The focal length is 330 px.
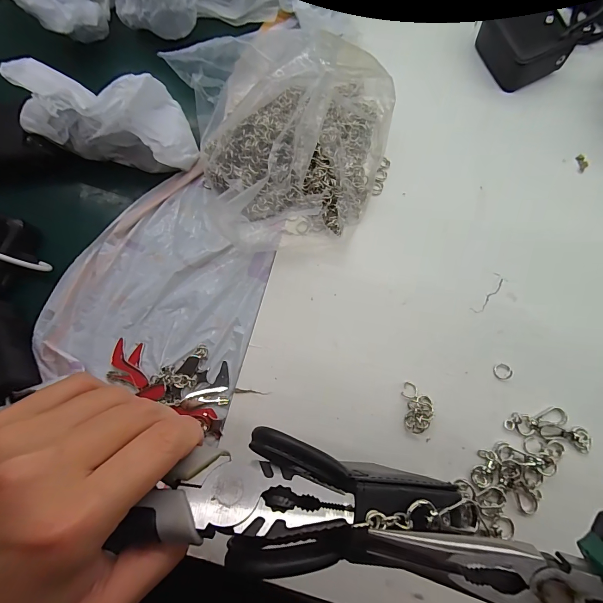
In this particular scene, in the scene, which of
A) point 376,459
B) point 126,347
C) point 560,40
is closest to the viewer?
point 376,459

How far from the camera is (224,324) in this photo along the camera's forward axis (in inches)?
11.23

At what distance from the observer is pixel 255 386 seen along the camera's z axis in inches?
10.60

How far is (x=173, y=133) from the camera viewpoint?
11.62 inches

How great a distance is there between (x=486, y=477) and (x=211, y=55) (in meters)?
0.441

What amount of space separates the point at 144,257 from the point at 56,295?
0.080m

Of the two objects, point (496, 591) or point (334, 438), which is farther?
point (334, 438)

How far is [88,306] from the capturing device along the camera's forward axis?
29.0 centimetres

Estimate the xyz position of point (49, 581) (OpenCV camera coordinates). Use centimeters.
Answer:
(-8.1, 9.0, 10.7)

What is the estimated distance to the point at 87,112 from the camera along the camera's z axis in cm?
26.9

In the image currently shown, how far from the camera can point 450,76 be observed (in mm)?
349

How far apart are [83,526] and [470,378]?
262 mm

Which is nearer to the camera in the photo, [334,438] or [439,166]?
[334,438]

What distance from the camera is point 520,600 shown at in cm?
10.8

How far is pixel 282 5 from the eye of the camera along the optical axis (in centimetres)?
35.9

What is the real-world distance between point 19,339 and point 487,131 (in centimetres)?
47.1

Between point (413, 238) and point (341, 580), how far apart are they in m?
0.272

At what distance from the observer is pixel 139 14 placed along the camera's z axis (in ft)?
1.148

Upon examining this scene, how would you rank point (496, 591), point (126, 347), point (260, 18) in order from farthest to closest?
point (260, 18) → point (126, 347) → point (496, 591)

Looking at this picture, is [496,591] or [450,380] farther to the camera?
[450,380]

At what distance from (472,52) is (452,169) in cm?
14.3

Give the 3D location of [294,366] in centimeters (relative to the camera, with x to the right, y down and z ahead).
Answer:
(-0.6, 5.3, 27.4)

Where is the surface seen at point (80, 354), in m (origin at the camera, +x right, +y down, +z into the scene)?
(-0.185, 0.044, 0.280)
